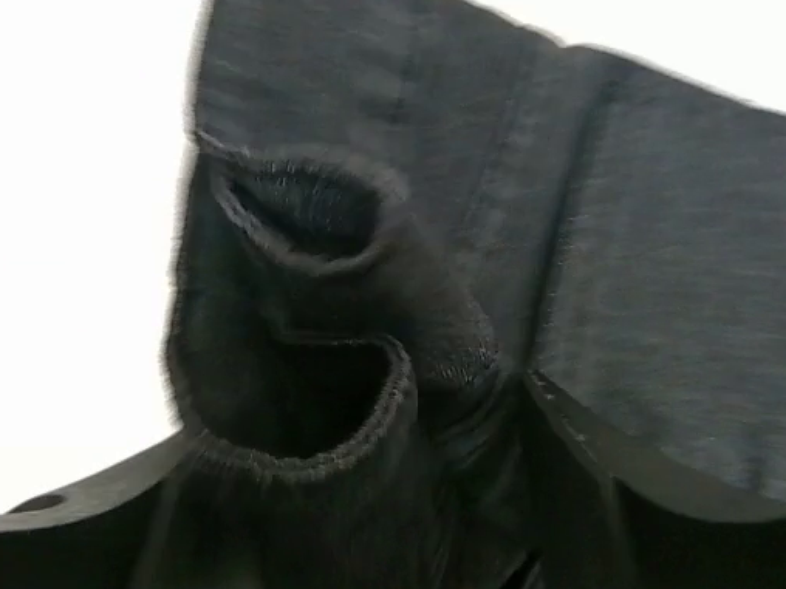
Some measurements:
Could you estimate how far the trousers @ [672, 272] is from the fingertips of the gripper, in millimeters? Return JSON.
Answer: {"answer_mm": 84}
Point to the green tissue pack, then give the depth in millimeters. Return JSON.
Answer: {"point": null, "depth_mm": null}
